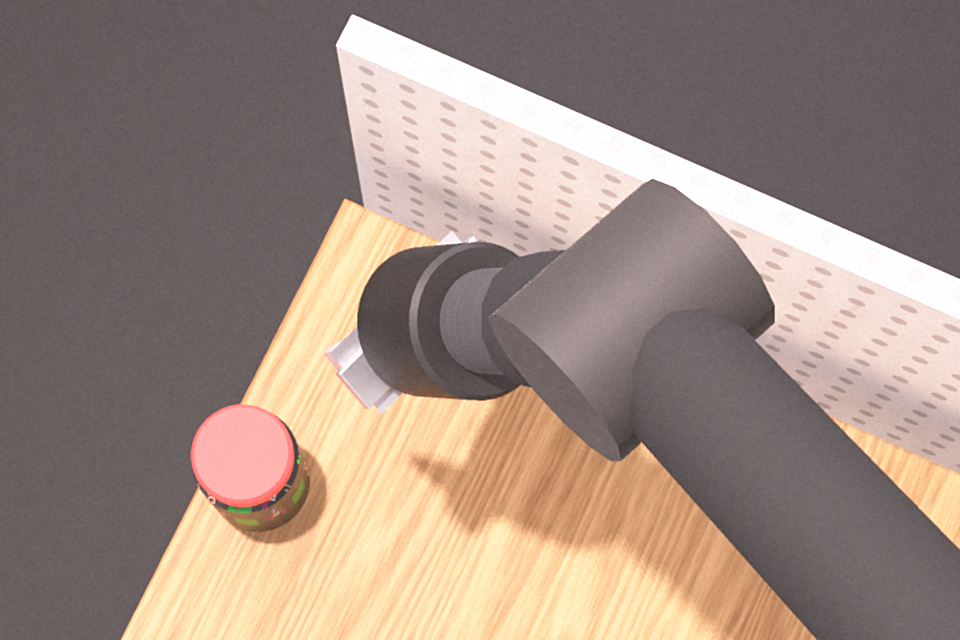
**camera to the spot at (192, 633) distance pls**
Estimated at 111.7 cm.

**the depth at the jar near (250, 468)?**
Depth: 104.2 cm.

**Could you estimate how far the spot at (225, 472) is from the camera?**
Its depth is about 104.1 cm.

